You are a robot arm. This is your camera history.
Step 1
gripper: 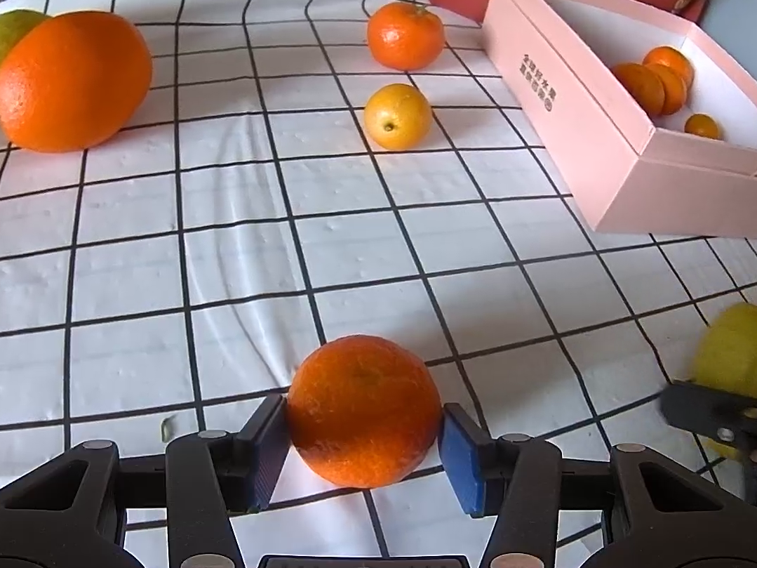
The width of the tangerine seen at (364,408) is 4.1 cm.
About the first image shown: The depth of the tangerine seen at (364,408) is 12.9 cm.
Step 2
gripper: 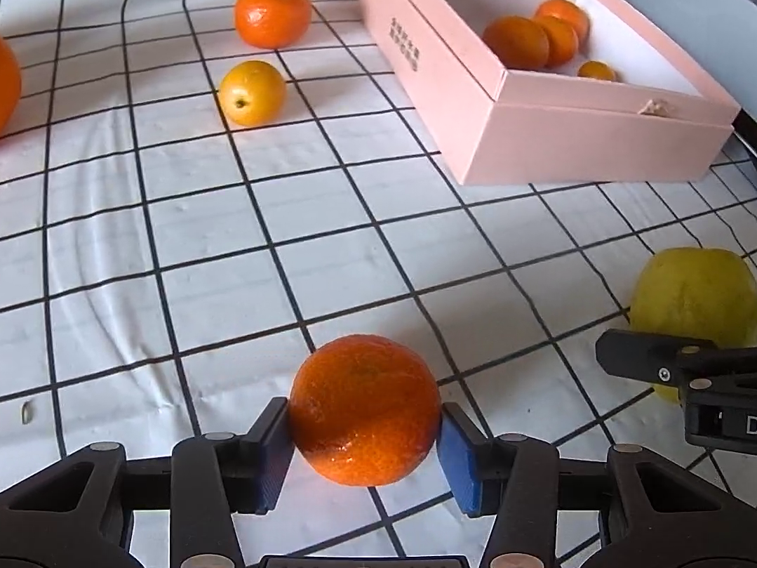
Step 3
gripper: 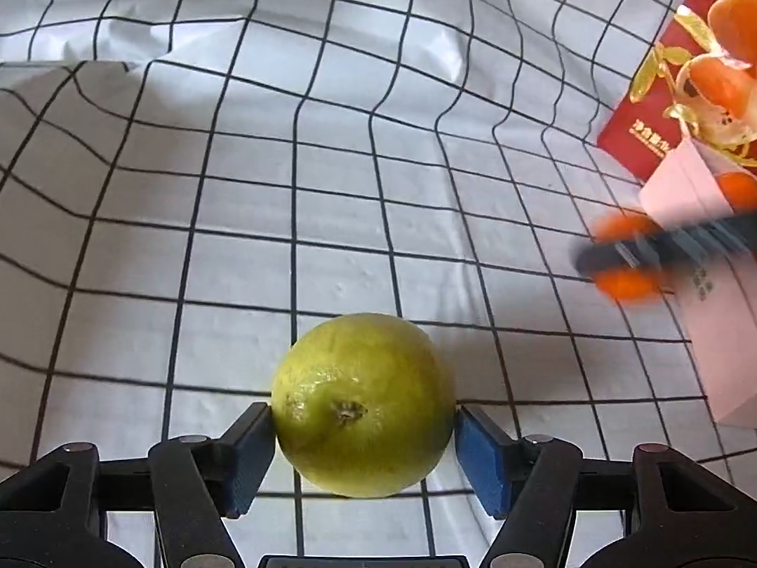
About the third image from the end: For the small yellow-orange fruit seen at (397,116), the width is 3.3 cm.
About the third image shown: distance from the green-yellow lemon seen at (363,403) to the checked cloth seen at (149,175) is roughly 17.8 cm
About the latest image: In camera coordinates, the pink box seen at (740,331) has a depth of 24.2 cm.
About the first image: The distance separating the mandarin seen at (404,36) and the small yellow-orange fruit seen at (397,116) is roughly 8.4 cm.
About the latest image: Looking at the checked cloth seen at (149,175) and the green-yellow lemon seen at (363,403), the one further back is the checked cloth.
